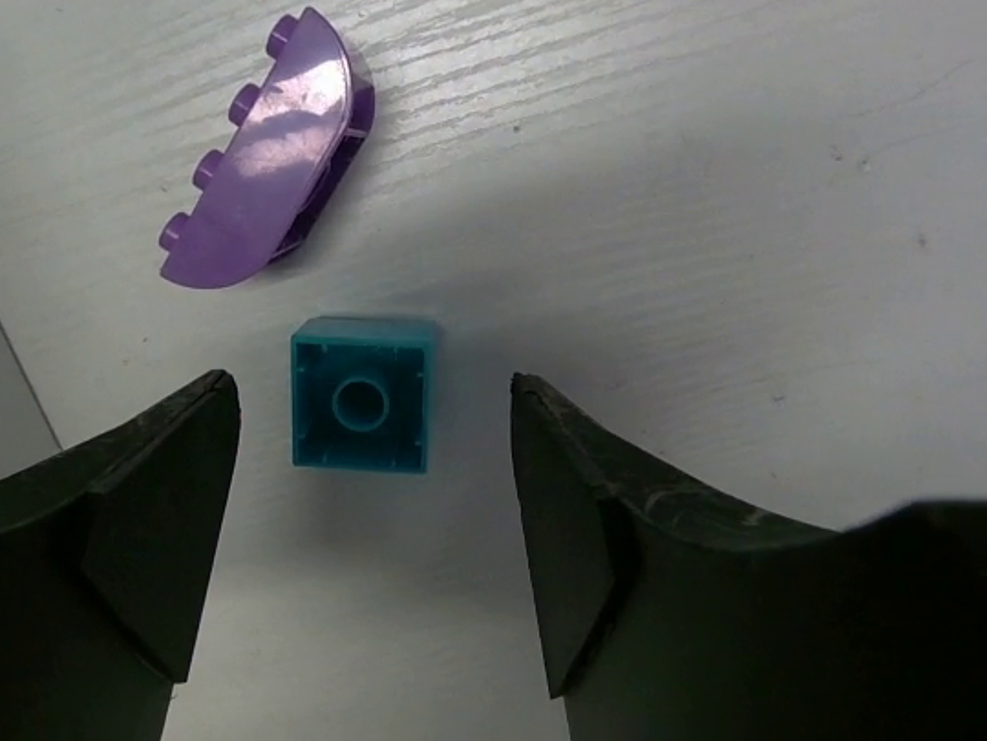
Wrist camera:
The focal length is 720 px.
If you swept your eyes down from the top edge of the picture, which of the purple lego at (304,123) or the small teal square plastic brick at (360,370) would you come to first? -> The purple lego
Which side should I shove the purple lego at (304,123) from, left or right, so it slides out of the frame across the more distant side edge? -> Left
